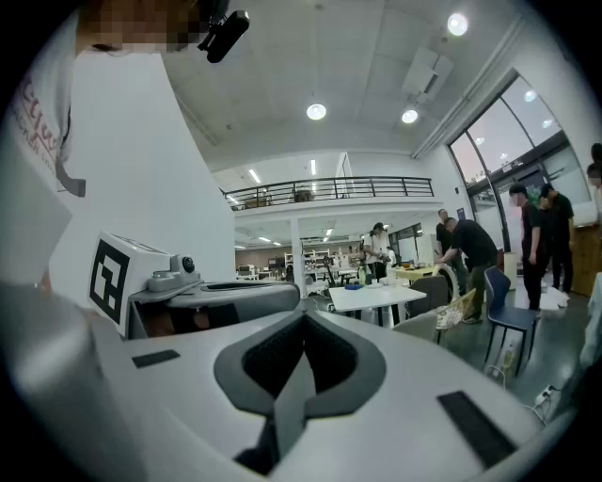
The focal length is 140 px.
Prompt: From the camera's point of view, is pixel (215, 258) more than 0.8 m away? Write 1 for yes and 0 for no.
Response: 1

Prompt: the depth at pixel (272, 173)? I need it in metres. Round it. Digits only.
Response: 6.3

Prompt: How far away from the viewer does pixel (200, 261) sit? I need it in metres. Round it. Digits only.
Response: 1.4

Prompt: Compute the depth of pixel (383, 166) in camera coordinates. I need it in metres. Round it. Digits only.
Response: 4.5

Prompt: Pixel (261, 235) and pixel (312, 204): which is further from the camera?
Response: pixel (261, 235)

